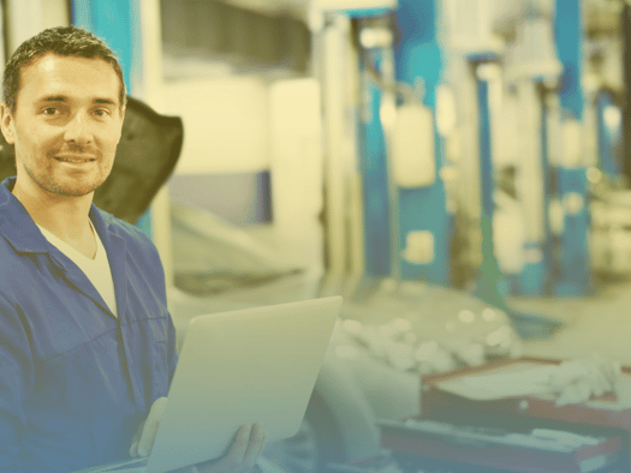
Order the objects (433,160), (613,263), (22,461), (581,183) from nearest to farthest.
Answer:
(22,461) < (433,160) < (581,183) < (613,263)

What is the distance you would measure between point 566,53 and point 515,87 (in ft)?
15.1

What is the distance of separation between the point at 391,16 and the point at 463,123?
1.05m

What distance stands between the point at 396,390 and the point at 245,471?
117cm

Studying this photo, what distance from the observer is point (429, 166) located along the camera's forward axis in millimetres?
5057

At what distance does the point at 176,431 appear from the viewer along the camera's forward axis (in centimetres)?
122

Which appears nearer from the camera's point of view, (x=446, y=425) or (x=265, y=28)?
(x=446, y=425)

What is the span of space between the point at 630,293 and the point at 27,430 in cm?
693

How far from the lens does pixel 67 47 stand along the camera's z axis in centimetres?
130

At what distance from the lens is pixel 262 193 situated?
4.17 m

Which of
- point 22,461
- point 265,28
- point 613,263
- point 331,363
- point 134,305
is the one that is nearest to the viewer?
point 22,461

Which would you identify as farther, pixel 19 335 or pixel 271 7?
pixel 271 7

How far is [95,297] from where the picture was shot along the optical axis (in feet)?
4.40

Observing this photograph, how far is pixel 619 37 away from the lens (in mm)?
12326

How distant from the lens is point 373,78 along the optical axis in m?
4.88

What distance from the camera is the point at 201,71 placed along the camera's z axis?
3558 mm

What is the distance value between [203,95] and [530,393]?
2481mm

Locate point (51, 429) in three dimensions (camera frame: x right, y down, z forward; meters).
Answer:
(-0.43, 0.31, 1.25)

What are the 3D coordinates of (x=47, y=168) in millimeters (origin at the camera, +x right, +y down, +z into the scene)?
(-451, -114, 1309)

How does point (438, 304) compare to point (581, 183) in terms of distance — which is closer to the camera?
point (438, 304)

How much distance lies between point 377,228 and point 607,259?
5.62 meters

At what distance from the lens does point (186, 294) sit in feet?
8.65

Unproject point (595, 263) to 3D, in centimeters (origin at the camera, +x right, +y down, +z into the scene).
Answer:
(348, 34, 962)
